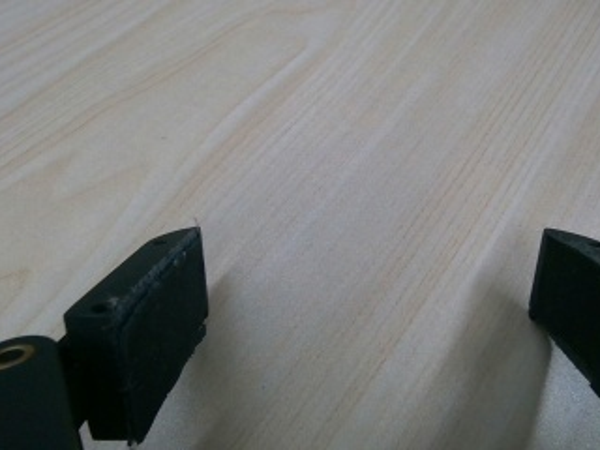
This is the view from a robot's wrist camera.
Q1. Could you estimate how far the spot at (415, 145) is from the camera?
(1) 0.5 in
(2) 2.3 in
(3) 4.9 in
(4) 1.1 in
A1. 3

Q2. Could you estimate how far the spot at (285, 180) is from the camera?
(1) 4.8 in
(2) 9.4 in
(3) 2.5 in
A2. 1

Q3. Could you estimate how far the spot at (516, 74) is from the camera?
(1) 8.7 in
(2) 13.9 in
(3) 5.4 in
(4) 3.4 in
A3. 3

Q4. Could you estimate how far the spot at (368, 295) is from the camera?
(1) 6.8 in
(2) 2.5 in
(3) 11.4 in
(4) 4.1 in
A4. 4

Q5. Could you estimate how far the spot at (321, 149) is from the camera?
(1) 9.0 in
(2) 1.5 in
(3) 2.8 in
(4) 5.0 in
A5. 4

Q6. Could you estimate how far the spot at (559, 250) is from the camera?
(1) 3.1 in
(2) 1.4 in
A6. 1

